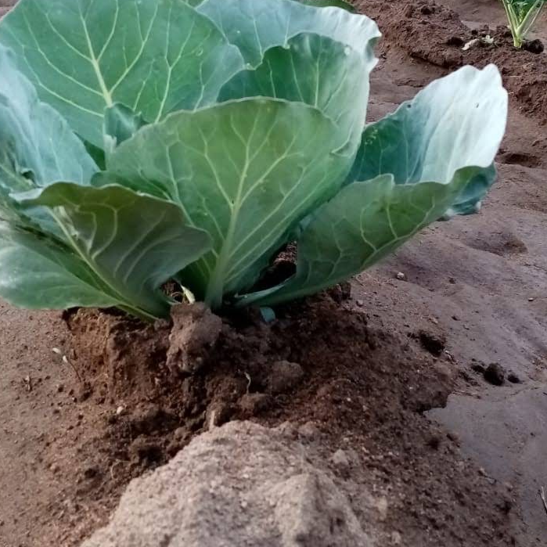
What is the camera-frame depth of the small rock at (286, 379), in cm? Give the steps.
Edge pixels: (267, 377), (302, 377)
Actual size across the line of sight: about 5.3 cm
Apparent size = 302 - 267 = 35 px
Focal length: about 830 px
Distance = focal length * actual size / apparent size = 830 * 5.3 / 35 = 125.7 cm
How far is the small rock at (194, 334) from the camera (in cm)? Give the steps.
Edge pixels: (193, 303), (193, 373)
Actual size across the line of sight: about 10.3 cm
Apparent size = 373 - 303 = 70 px
Distance = focal length * actual size / apparent size = 830 * 10.3 / 70 = 122.1 cm
